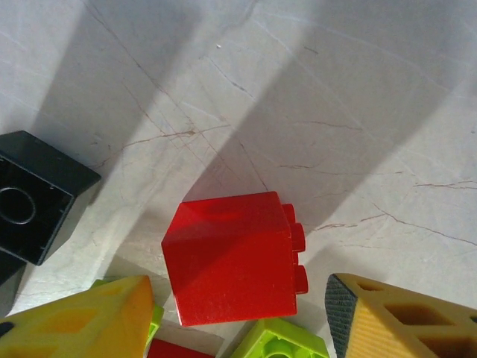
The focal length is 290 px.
In camera coordinates, the black brick @ (38,195) has a depth of 0.091 meters.
The physical width of the red brick @ (230,256) comes out to 0.045 meters.
